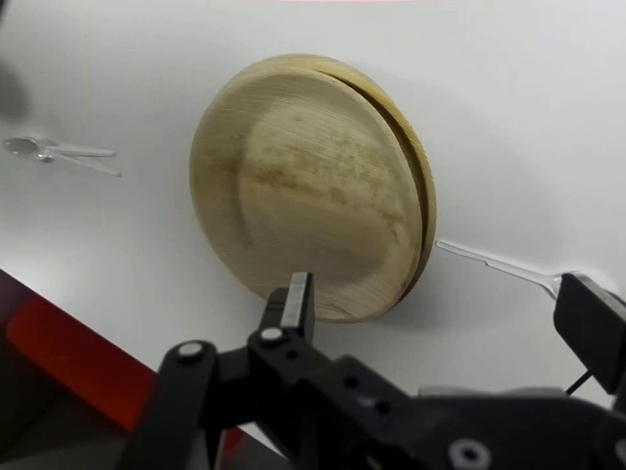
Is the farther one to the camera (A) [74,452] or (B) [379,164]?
(A) [74,452]

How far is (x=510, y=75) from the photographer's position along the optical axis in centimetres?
34.7

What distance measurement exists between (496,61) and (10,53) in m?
0.560

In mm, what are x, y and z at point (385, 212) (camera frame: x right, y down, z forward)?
(65, -20, 392)

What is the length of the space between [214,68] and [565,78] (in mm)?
322

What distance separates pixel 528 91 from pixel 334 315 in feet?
0.886

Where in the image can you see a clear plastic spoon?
[502, 266]

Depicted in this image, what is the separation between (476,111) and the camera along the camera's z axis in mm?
368

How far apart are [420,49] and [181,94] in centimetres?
25.8

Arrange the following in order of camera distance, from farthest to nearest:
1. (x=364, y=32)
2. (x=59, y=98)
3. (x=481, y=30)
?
(x=59, y=98) → (x=364, y=32) → (x=481, y=30)

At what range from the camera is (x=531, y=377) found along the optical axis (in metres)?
0.454

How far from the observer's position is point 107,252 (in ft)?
2.139

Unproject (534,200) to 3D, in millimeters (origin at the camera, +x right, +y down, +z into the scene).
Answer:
(194, -30, 378)

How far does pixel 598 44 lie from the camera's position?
1.030 ft

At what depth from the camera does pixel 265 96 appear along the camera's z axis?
1.318ft

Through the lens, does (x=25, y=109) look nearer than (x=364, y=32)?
No

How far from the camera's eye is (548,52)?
1.081 ft

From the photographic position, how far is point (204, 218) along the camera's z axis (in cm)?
47.8
